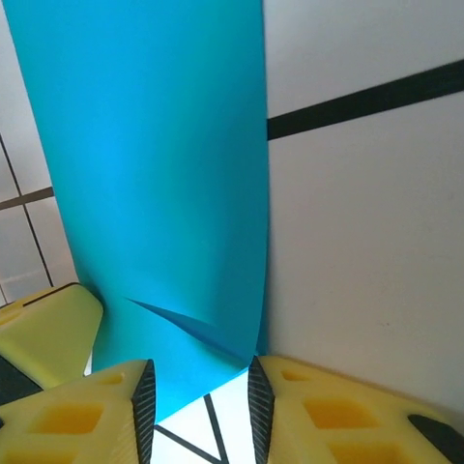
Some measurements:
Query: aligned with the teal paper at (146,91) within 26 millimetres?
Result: Nope
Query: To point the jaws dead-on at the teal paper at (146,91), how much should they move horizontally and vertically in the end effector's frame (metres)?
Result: You'd move 0.014 metres left and 0.063 metres up.
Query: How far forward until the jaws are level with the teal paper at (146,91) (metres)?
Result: Close to 0.030 metres.
